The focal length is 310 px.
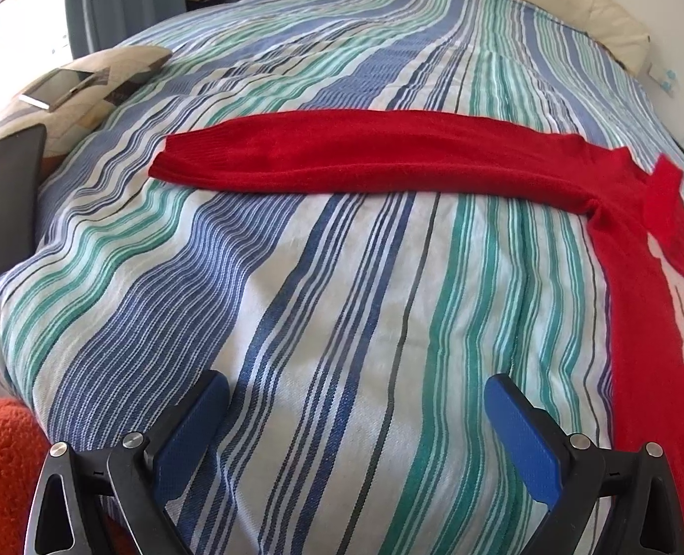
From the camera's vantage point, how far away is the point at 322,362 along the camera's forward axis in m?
0.11

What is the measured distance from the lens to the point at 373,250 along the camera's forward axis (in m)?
0.15

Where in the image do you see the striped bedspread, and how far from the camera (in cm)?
[339, 316], 12.5 cm

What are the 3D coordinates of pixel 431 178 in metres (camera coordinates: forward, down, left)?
(0.172, -0.060, -0.053)

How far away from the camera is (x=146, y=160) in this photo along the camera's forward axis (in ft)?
0.60

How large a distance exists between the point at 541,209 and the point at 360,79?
21.7 cm

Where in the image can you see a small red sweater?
[659, 276]

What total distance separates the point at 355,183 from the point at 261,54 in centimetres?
30.2

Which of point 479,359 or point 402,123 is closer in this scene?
point 479,359

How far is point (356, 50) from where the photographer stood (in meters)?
0.33

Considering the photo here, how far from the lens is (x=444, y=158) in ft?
0.62

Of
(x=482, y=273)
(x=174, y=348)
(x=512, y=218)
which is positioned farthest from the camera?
(x=512, y=218)

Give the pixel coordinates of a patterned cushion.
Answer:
[84,102]

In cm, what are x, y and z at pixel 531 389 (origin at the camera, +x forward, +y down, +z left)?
(11.2, 5.0, -8.5)

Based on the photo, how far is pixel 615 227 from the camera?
17.3cm

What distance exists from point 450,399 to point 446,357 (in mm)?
19

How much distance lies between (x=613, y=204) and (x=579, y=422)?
0.20 meters

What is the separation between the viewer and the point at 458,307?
134 millimetres

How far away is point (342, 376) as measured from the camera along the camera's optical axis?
106mm

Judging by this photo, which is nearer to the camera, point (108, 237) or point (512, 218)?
point (108, 237)
